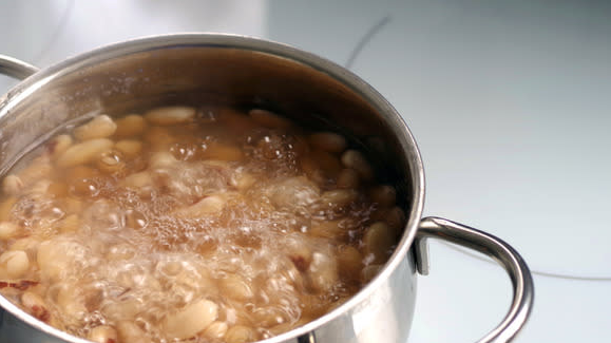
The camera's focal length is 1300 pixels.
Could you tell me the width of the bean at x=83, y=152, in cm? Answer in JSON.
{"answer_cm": 0.8}

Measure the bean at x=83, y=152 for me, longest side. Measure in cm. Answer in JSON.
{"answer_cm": 2.3}

